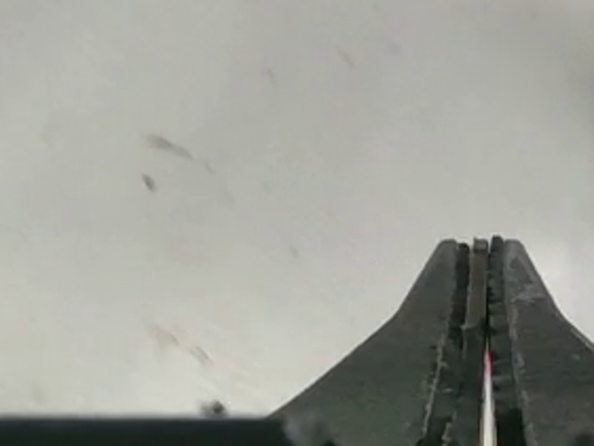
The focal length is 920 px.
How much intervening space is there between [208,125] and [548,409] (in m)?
0.280

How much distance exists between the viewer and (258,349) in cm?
33.5

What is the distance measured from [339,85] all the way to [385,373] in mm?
307

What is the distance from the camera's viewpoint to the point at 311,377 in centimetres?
34.4

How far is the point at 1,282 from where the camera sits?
295mm

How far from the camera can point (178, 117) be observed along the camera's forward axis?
13.47 inches

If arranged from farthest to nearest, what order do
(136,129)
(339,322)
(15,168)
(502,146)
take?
(502,146)
(339,322)
(136,129)
(15,168)

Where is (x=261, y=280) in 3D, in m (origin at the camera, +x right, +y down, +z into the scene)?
(-0.011, 0.020, 0.344)

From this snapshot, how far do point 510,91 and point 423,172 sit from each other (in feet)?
0.273

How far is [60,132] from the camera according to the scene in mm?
317

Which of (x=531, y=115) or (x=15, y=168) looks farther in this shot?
(x=531, y=115)

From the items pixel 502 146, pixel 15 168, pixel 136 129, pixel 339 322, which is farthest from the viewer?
pixel 502 146

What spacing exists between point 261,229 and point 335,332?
0.048 meters

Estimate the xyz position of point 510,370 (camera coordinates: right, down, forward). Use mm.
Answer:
(21, 14, 89)

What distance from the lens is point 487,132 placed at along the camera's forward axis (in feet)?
1.424

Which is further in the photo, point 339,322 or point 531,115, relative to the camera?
point 531,115

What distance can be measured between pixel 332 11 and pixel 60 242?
0.158m

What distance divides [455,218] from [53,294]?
0.177 m

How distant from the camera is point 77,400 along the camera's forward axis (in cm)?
29.8

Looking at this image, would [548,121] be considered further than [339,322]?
Yes

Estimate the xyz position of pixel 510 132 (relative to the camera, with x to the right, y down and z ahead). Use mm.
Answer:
(105, -44, 444)

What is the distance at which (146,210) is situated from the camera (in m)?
0.326

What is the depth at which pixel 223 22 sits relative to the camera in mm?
363
